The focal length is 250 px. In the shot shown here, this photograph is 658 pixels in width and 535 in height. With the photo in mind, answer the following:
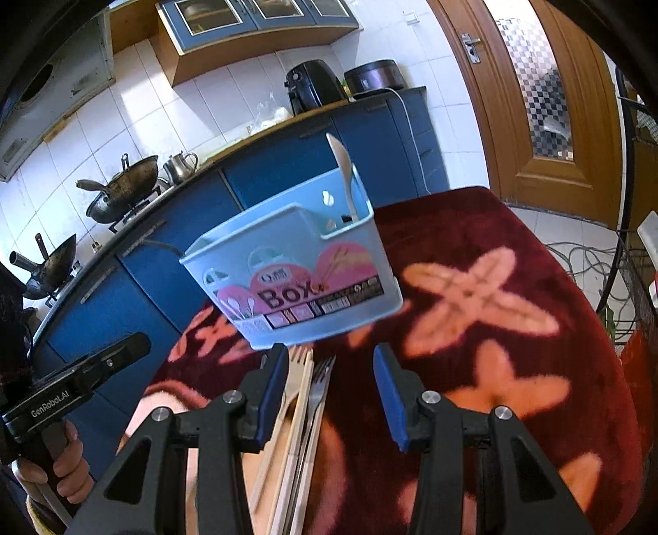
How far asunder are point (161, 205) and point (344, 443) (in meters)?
0.678

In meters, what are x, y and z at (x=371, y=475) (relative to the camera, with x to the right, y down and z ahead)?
(0.028, 0.126, 0.130)

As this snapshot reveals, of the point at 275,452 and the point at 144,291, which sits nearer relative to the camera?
the point at 275,452

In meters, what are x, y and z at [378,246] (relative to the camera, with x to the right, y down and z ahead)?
(0.042, -0.033, 0.214)

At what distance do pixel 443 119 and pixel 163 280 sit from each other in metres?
1.568

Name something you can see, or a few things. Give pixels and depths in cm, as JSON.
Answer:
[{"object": "pale spoon", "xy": [343, 173], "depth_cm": 20.1}, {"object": "pale plastic fork", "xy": [298, 370], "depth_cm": 22.0}, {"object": "metal fork", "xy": [319, 390], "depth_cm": 19.7}, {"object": "light blue utensil holder", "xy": [296, 275], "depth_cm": 21.8}]

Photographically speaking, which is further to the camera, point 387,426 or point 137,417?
point 137,417

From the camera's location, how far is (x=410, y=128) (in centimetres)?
107.0

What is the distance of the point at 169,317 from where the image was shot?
625mm

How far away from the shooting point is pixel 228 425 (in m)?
0.063

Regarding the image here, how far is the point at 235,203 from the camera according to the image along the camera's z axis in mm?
677

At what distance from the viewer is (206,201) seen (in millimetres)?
622

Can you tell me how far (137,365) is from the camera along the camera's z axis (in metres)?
0.574

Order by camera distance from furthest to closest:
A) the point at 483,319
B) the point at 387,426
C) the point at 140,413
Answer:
the point at 140,413 → the point at 483,319 → the point at 387,426

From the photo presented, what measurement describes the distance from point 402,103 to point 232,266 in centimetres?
124.9

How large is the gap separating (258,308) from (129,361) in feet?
0.454

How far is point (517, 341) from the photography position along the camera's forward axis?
155 millimetres

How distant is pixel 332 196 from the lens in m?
0.237
